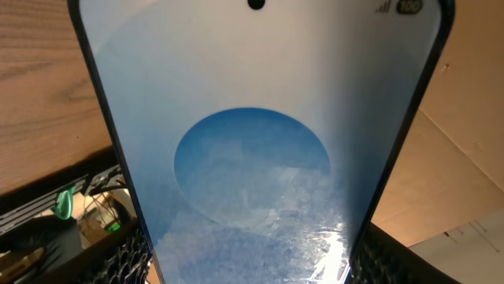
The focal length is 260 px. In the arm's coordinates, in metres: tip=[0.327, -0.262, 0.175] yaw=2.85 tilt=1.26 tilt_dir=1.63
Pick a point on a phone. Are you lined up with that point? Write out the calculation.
Phone: pixel (260, 93)
Where the gripper would land if it went straight down: (251, 233)
Gap right in the picture ≈ 0.034 m
Gap up in the picture ≈ 0.031 m
Picture right, in the arm's axes = (cos(yaw), sin(yaw)) = (cos(2.85), sin(2.85)) = (-0.958, 0.287)
Picture up, in the arm's axes = (-sin(yaw), cos(yaw)) = (-0.287, -0.958)
Move = gap right · picture right + gap up · picture up = 0.034 · (-0.958, 0.287) + 0.031 · (-0.287, -0.958) = (-0.041, -0.020) m
Goal = tip + move = (0.327, -0.262) + (-0.041, -0.020) = (0.286, -0.282) m
Distance to move = √((-0.041)² + (-0.020)²) = 0.046 m
Lined up (within 0.02 m)? 0.046 ≥ 0.02, so no
